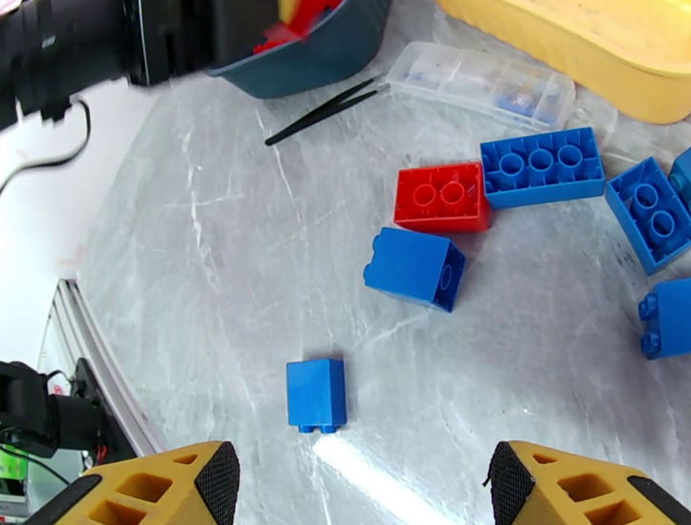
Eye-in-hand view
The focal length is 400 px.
How far back from the lens is the counter at (208,260) (cm)?
About 32.2 centimetres
How far is the counter at (208,260) away from the surface at (480,210) (cm)?
About 22.5 centimetres
Compare the surface at (514,116) with the surface at (375,190): which one is closer to the camera?
The surface at (514,116)
Can you tell how far the surface at (480,210) is from the camera (cm)?
About 19.1 centimetres
Range to the surface at (610,237) (cm)?
About 17.0 centimetres
distance from camera to the surface at (198,523) (cm)?
About 6.2 centimetres
The surface at (341,342) — depth (cm)?
About 23.6 centimetres
At what distance from the camera does the surface at (289,331) appear (cm)?
About 25.7 centimetres
